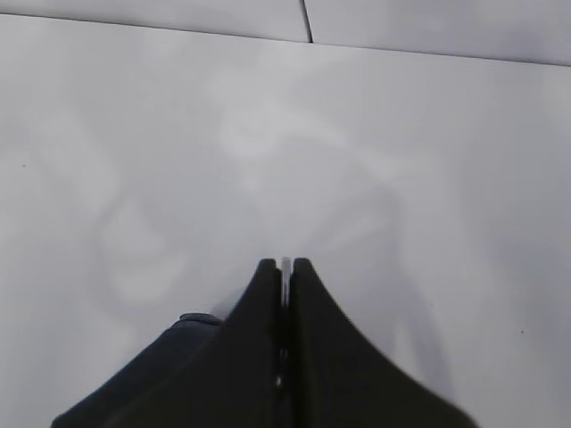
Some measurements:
the depth at the spot at pixel (191, 313)? A rough figure will do.
approximately 31cm
How much distance separates the camera from the spot at pixel (517, 241)? A rough figure will do.
approximately 28cm
Of the two, the spot at pixel (533, 250) and the spot at pixel (23, 357), which is closest to the camera?
the spot at pixel (533, 250)
Find the depth of the spot at pixel (387, 67). A rough figure will do.
approximately 35cm
Camera-to-spot at pixel (336, 156) range? A rough figure will do.
approximately 33cm
For this image, is the spot at pixel (198, 256) less than 14cm away from the camera? Return a boolean.
false
What's the straight distance from the spot at pixel (198, 256) over to the spot at pixel (517, 241)? A rough figure will do.
approximately 22cm
If you measured straight from the spot at pixel (191, 313) to the spot at pixel (336, 156) with a ruler, what would you get? A rough figure will do.
approximately 16cm
